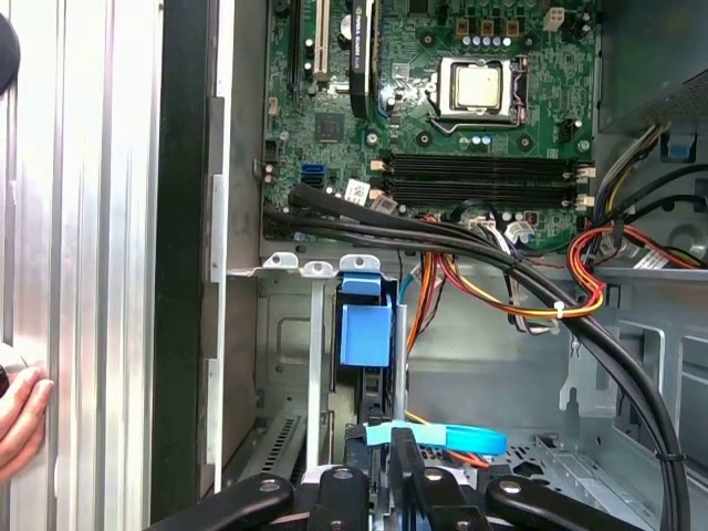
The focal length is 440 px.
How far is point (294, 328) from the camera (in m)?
0.343
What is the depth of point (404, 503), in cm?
11.5
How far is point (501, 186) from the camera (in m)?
0.320
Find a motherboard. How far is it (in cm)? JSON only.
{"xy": [412, 107], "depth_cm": 32.8}
